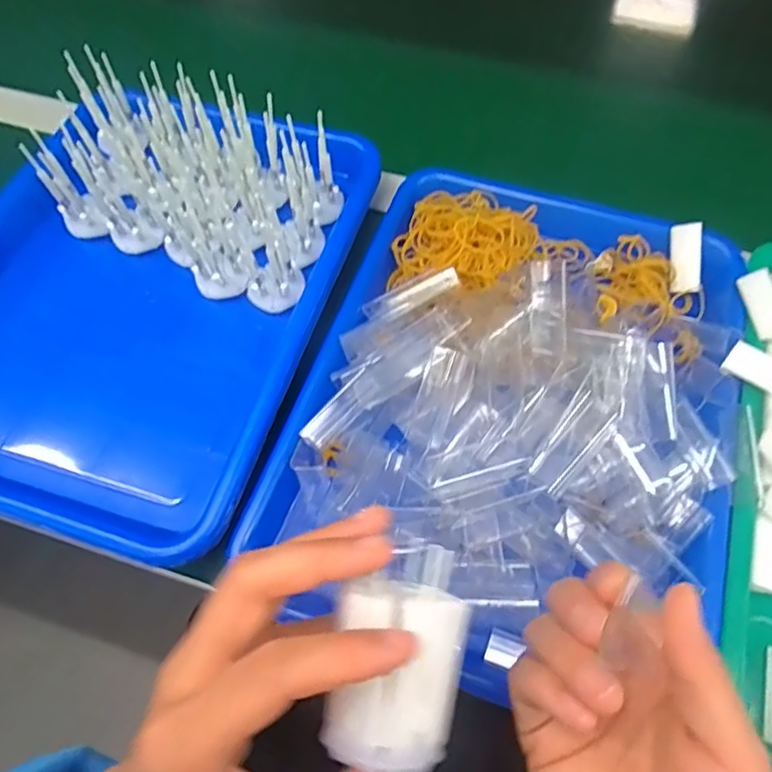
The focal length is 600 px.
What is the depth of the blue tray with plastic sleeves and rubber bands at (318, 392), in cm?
36.1
